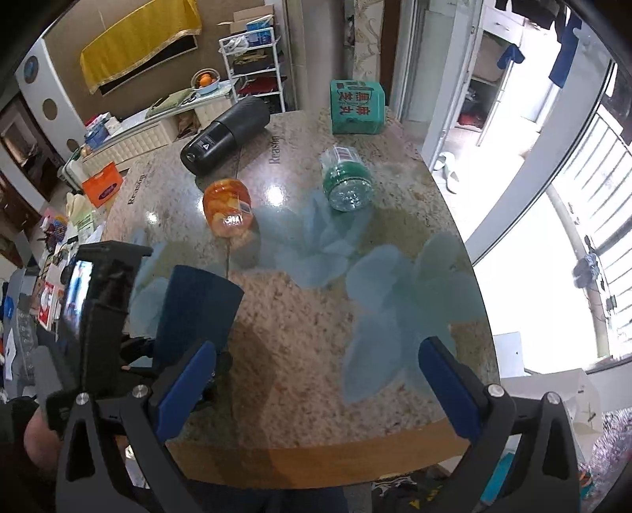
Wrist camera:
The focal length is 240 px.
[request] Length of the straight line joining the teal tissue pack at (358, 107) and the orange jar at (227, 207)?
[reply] 10.5 inches.
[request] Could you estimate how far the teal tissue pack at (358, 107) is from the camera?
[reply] 13.0 inches.
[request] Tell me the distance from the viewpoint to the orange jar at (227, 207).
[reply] 10.7 inches.
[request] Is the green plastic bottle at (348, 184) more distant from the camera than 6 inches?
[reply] Yes.
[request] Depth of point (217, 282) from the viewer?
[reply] 7.7 inches.
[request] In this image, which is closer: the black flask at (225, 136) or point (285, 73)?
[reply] The black flask at (225, 136).
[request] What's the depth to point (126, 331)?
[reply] 10.5 inches.
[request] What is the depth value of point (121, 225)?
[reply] 13.8 inches.
